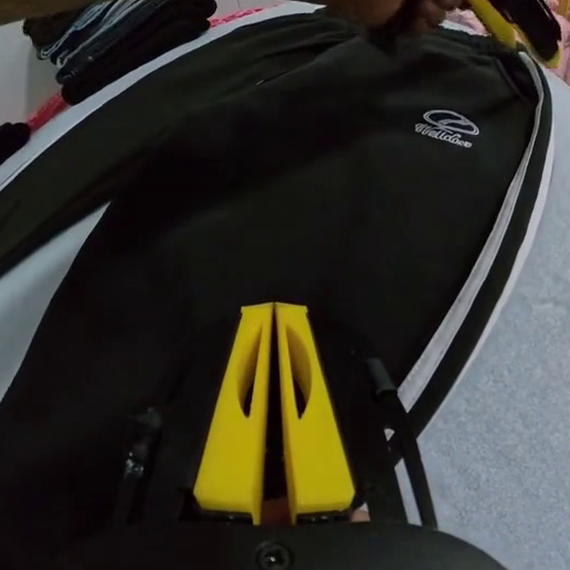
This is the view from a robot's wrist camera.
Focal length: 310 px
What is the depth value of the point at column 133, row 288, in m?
0.187
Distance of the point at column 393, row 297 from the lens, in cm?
15.3
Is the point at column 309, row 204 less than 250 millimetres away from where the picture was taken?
yes
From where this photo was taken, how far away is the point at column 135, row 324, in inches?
6.9
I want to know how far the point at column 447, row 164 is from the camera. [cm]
18.8
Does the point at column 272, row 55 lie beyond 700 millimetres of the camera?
no
